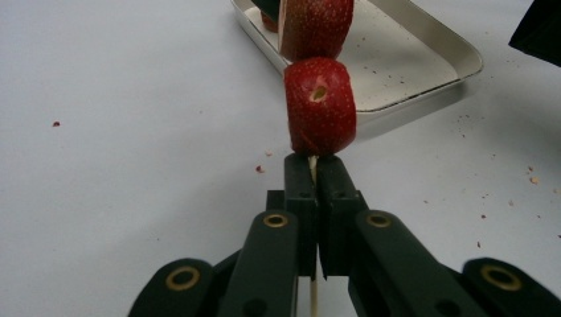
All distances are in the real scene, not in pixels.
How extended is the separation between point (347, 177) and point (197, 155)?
8.4 cm

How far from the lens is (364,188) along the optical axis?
0.477 feet

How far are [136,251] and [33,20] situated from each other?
17.6 centimetres

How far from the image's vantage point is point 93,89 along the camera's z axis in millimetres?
157

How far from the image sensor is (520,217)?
5.89 inches

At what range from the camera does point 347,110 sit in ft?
0.287

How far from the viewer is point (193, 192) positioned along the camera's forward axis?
13.0cm

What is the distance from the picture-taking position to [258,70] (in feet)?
0.614

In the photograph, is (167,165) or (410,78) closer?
(167,165)

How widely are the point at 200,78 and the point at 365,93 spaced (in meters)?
0.105

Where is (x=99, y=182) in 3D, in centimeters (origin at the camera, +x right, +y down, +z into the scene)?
(-8.0, 1.1, 12.6)

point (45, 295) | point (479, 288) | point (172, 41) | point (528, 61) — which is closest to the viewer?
point (479, 288)

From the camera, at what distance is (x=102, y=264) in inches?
4.21

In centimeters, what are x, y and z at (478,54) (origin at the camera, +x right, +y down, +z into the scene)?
(14.4, -7.6, 20.8)

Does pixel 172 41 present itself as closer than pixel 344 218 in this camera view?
No

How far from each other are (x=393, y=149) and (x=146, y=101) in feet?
0.464

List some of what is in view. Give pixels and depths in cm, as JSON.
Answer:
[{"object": "thin wooden skewer", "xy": [314, 164], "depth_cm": 9.5}]

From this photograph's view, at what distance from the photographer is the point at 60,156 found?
130 millimetres
